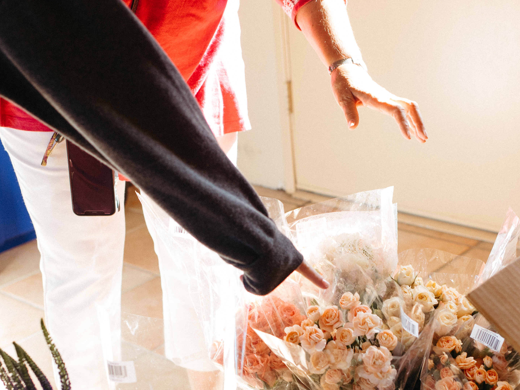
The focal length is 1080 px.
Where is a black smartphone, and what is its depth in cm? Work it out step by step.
Location: (90, 183)
Edge pixels: (69, 141), (104, 215)
Size in the image = √((104 - 69)² + (215 - 141)²) = 82 px
Actual size ≈ 13.9 cm
Depth = focal length · actual size / size in the image = 1080 · 13.9 / 82 = 183.1 cm
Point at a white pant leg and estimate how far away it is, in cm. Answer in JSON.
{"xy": [70, 259], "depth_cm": 197.8}
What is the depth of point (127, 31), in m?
1.224
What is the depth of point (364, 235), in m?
1.694
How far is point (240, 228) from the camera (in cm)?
133.5
